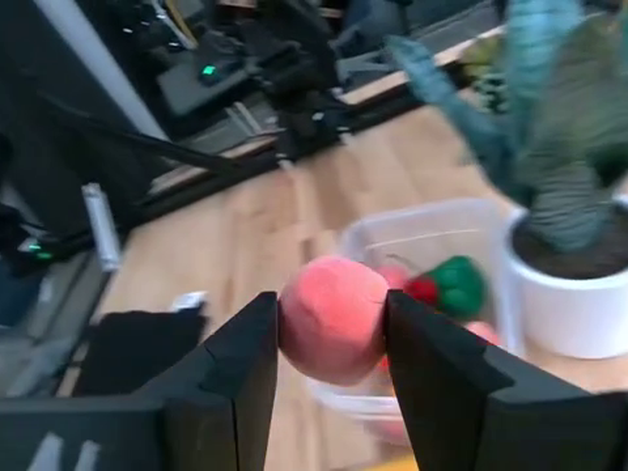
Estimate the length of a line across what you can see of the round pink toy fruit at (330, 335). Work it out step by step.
Real size: about 3.0 cm
Edge pixels: (327, 383), (337, 256)
Size in pixels = sqrt((337 - 327)^2 + (383 - 256)^2) = 127 px
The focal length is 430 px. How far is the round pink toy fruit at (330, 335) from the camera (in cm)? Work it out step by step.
Depth = focal length * real size / size in pixels = 430 * 3.0 / 127 = 10.2 cm
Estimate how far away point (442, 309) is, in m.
0.335
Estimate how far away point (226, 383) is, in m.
0.062
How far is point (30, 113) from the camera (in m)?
0.622
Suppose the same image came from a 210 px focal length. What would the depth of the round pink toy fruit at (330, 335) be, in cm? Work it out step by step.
Depth = focal length * real size / size in pixels = 210 * 3.0 / 127 = 5.0 cm
